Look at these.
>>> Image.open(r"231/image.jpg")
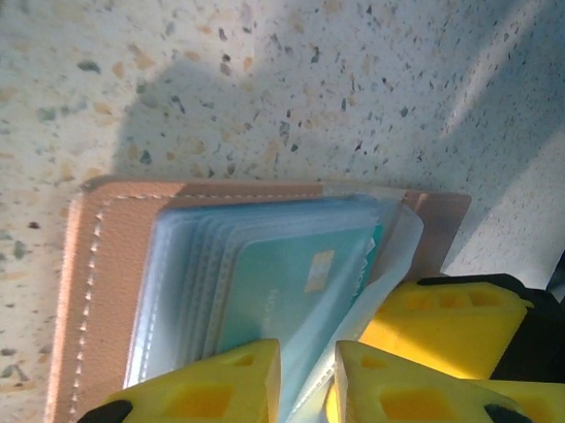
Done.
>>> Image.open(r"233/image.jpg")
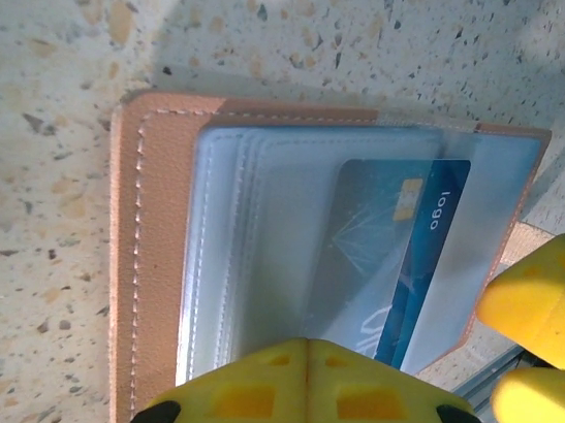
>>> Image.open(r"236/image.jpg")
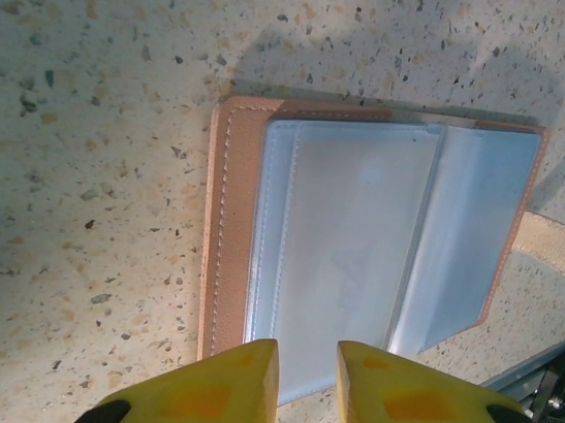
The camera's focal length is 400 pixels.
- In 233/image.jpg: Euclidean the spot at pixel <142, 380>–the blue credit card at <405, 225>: 7.0 centimetres.
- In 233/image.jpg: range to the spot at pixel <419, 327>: 13.6 centimetres.
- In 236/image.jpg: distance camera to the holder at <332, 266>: 12.5 centimetres.
